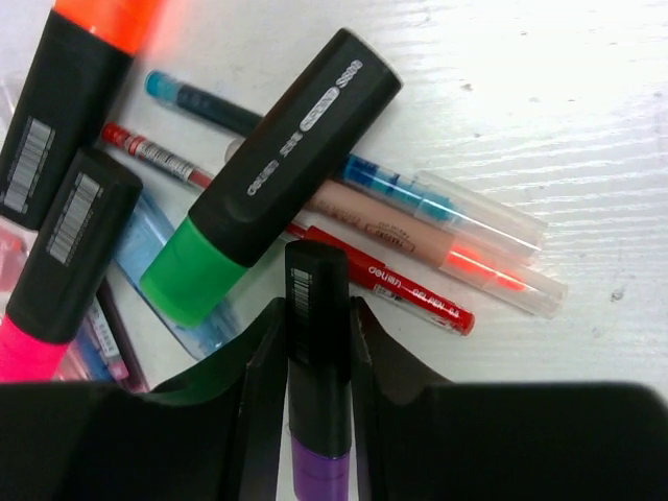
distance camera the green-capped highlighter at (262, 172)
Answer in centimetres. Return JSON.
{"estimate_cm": 12.0}
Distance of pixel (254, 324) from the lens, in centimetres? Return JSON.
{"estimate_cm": 11.5}
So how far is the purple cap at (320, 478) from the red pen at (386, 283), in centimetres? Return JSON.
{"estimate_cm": 7.1}
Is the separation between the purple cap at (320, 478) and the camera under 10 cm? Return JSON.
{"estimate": false}
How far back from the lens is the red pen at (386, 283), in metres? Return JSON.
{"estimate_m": 0.141}
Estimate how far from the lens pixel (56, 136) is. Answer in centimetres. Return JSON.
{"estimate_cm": 13.7}
